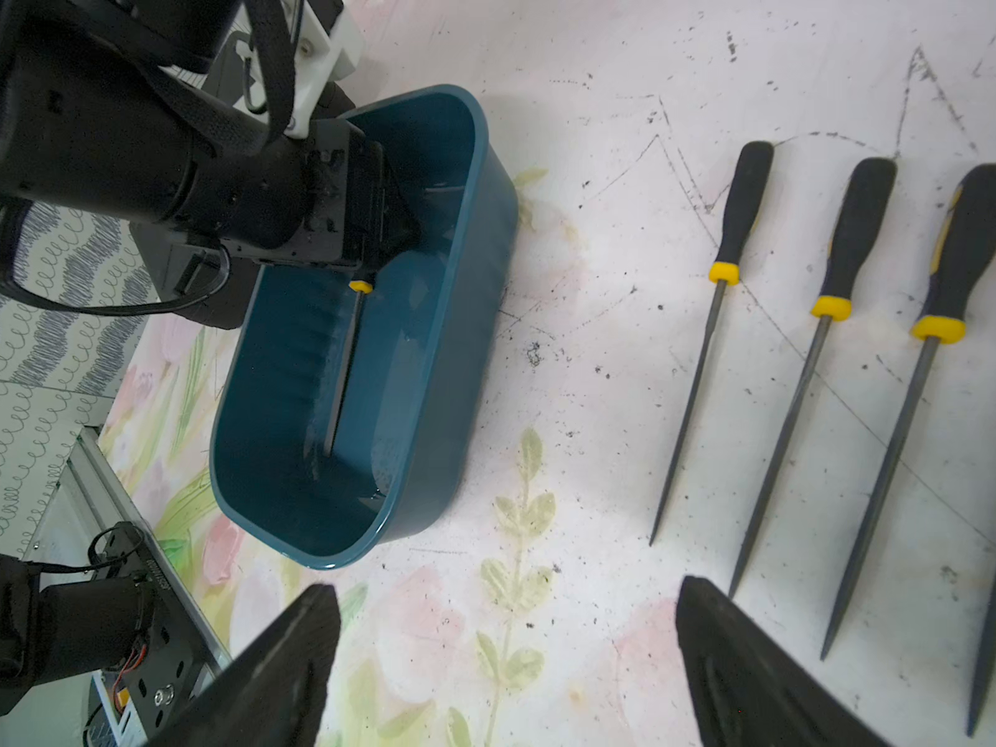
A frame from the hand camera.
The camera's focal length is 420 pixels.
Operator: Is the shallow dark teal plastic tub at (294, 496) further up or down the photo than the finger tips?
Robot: Up
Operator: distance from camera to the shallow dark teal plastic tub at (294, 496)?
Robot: 27.3 cm
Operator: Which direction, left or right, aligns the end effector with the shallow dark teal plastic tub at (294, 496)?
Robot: Left
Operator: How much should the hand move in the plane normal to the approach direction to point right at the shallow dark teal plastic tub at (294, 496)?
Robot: Left by 13.7 cm and down by 10.5 cm
